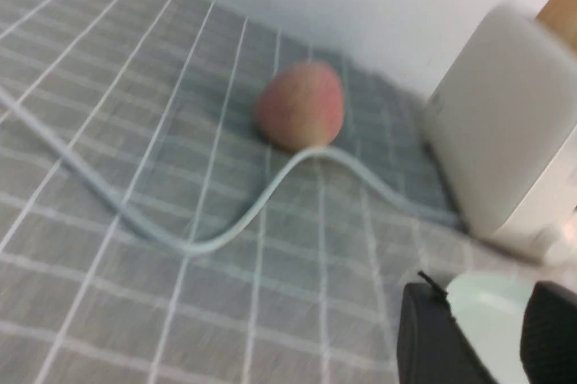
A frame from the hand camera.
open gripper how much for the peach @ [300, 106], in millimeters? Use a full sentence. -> To fit around the peach @ [300, 106], the fingers should spread 81 millimeters.
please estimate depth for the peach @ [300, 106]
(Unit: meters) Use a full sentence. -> The distance from the camera to the peach @ [300, 106] is 0.433 meters.
